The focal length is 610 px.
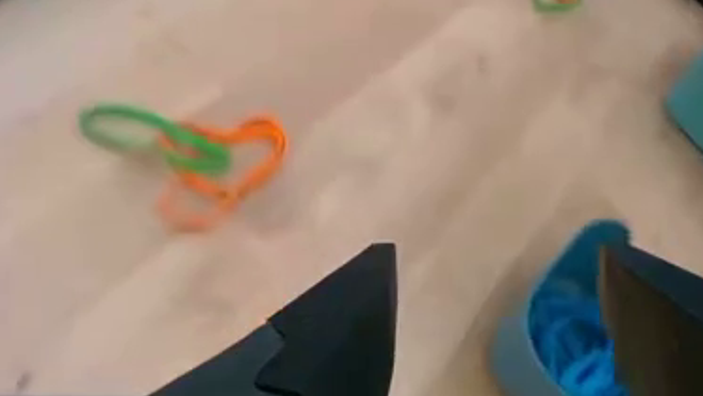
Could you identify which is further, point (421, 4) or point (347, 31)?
point (421, 4)

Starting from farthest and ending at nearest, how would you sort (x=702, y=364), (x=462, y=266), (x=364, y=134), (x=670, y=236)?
1. (x=670, y=236)
2. (x=364, y=134)
3. (x=462, y=266)
4. (x=702, y=364)

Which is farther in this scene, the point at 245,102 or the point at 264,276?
the point at 245,102

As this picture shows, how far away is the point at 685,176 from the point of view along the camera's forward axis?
428 mm

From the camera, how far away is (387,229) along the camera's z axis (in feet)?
1.13

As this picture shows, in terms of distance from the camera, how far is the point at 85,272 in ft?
0.96

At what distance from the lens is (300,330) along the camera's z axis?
0.242ft

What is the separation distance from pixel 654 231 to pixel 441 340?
0.18m

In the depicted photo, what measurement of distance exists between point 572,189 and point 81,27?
0.31m

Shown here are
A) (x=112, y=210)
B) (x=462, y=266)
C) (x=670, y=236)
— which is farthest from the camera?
(x=670, y=236)

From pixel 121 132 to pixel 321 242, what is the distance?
11.5cm

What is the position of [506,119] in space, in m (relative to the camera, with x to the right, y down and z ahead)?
(0.105, -0.053, 0.404)

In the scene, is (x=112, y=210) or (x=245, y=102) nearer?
(x=112, y=210)

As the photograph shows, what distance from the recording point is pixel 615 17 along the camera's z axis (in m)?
0.49

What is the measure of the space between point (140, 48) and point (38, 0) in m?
0.06

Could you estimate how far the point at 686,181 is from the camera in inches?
16.79

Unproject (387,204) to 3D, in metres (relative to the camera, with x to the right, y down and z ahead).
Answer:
(0.021, 0.003, 0.351)

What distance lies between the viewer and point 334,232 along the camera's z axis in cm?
33.4

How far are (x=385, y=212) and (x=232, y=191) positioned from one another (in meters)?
0.08

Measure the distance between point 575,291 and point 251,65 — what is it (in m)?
0.23

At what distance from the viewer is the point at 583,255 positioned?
0.33m

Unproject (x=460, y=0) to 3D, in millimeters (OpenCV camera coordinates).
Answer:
(82, -147, 444)

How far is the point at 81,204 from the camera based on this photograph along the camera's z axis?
0.31 m
